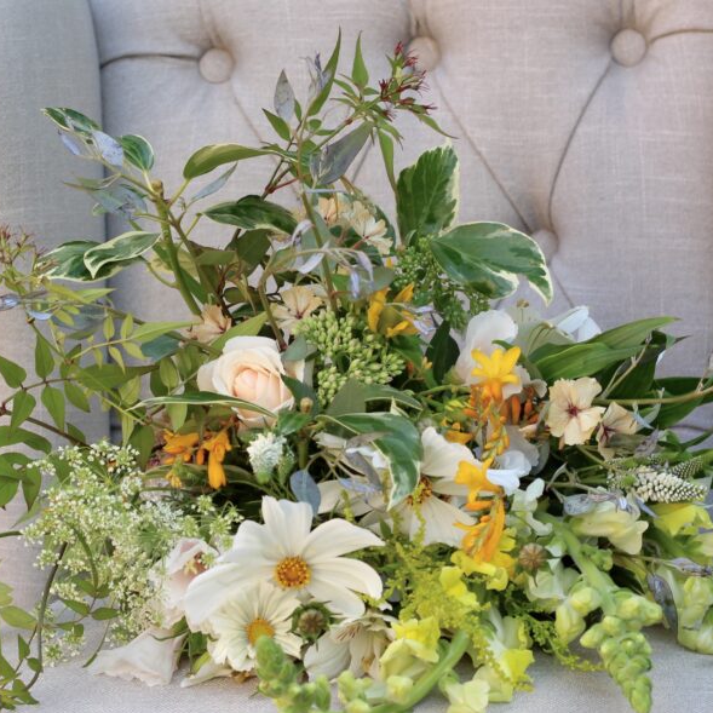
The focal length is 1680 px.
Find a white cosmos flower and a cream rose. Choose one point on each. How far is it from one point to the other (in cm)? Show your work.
White cosmos flower: at (288, 564), depth ≈ 75.1 cm
Cream rose: at (252, 377), depth ≈ 78.0 cm
Gap in the image plane ≈ 8.5 cm
Depth gap = 78.0 - 75.1 = 2.9 cm
Straight-line distance = sqrt(gap in the image plane^2 + depth gap^2) = sqrt(8.5^2 + 2.9^2) = 9.0 cm
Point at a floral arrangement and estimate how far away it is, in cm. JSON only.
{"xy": [304, 441], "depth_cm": 78.4}
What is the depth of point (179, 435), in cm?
81.5
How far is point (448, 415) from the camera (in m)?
0.787
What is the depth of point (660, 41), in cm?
105.6
